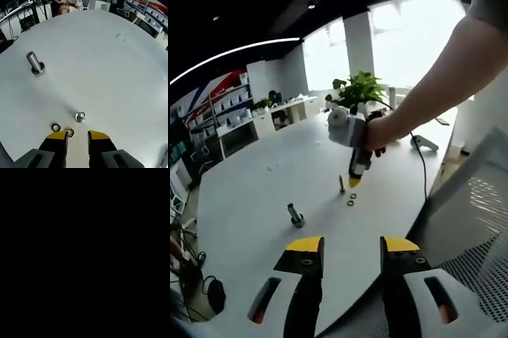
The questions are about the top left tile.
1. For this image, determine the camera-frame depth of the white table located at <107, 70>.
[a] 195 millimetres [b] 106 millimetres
[a] 195 millimetres
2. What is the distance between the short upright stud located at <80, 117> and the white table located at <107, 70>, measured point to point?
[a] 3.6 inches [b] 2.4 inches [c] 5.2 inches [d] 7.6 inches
[c] 5.2 inches
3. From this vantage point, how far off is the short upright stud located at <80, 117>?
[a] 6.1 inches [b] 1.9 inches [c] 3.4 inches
[a] 6.1 inches
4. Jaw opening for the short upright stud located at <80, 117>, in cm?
2.0 centimetres.
